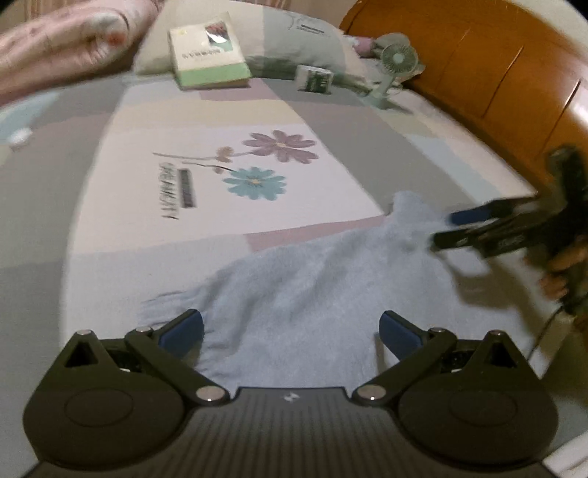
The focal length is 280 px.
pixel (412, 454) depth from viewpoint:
3.7 cm
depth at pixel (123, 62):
56.5 cm
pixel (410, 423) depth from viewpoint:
4.5 cm
